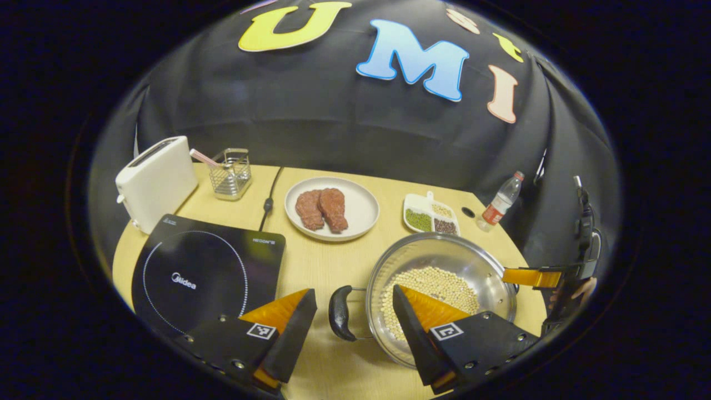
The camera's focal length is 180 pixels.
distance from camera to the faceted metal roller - Not in frame
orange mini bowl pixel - Not in this picture
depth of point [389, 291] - 9 in
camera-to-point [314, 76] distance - 15 in
